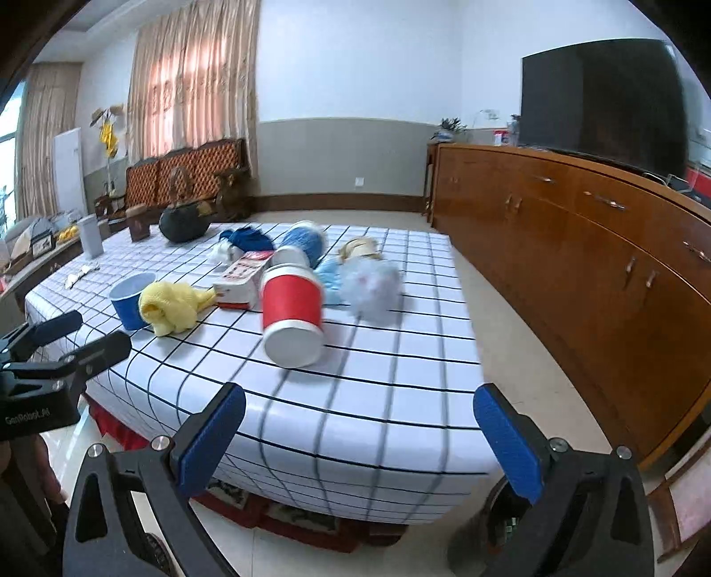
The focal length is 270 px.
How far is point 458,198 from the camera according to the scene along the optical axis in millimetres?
1721

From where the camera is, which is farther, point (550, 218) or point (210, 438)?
point (550, 218)

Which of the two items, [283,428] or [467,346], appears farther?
[467,346]

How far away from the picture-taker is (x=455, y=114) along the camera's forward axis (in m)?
2.153

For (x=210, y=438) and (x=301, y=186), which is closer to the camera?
(x=210, y=438)

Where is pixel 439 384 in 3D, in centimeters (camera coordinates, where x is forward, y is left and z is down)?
(22.3, -7.0, 6.7)

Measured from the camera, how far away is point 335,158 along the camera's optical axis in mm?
2401

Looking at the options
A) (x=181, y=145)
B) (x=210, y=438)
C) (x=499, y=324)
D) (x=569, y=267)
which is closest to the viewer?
(x=210, y=438)

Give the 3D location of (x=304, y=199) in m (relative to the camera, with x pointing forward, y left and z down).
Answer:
(2.615, 0.551, -1.104)

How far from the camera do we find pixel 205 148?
2071 millimetres

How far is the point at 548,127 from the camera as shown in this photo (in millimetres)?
977

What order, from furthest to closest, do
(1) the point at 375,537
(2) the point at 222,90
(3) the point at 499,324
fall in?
(2) the point at 222,90
(3) the point at 499,324
(1) the point at 375,537

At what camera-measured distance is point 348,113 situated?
7.066ft

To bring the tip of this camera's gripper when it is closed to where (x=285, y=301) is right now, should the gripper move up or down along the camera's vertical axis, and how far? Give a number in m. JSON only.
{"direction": "up", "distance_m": 0.041}

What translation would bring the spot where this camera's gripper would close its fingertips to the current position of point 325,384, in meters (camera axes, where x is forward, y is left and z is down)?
(0.093, 0.029, 0.029)

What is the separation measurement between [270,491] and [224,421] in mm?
256

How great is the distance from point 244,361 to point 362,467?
0.477ft

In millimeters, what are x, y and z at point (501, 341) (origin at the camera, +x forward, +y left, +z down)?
(993, -581, 143)

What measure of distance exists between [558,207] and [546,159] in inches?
8.71

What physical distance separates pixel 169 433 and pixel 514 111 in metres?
2.406

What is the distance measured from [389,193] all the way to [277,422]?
2.776 meters

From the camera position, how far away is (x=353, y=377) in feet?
0.753

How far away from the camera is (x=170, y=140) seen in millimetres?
2004

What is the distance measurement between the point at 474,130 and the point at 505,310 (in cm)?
178.5

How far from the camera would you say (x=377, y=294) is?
0.291 m

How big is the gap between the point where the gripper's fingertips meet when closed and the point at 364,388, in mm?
95

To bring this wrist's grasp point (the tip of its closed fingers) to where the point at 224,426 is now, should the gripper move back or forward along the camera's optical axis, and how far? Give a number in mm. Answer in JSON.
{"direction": "back", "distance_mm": 44}
